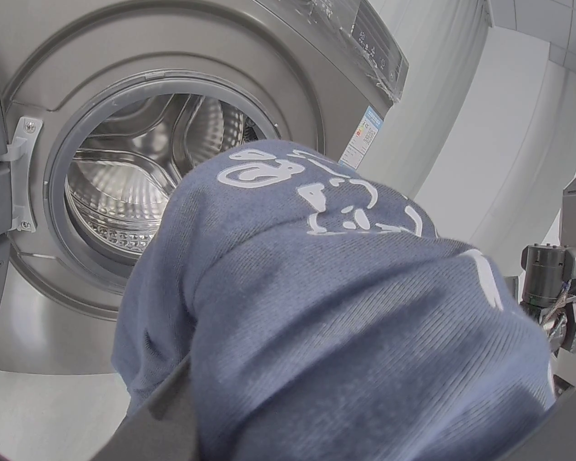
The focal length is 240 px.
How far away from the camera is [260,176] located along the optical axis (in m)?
0.093

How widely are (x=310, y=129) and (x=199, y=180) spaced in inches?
10.75

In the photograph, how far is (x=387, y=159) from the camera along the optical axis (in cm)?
157.9

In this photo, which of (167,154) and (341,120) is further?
(167,154)

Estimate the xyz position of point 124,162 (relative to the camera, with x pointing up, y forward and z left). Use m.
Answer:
(0.152, 0.440, 0.366)

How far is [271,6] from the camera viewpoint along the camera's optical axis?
181mm

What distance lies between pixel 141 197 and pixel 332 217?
1.856 ft

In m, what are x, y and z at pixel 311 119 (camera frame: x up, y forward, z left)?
(0.156, 0.314, -0.037)

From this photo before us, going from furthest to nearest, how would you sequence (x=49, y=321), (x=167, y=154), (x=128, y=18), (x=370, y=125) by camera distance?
1. (x=167, y=154)
2. (x=370, y=125)
3. (x=49, y=321)
4. (x=128, y=18)

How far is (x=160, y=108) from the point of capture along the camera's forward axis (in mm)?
409

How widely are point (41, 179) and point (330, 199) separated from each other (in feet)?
0.886

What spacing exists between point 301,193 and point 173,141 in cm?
50.0

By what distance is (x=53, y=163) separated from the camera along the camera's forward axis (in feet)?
0.500

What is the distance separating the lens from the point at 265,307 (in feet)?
0.216

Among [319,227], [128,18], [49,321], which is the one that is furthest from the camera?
[49,321]

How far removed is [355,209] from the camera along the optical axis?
9.3 centimetres

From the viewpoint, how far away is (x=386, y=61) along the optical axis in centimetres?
31.7

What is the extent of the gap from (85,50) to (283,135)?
0.250 m

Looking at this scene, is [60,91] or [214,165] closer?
[214,165]

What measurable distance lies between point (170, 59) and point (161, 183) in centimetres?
40.6

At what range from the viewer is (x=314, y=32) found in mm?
226

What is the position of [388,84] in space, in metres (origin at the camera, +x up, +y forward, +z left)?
(0.235, 0.341, -0.175)

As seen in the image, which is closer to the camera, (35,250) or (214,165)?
(214,165)
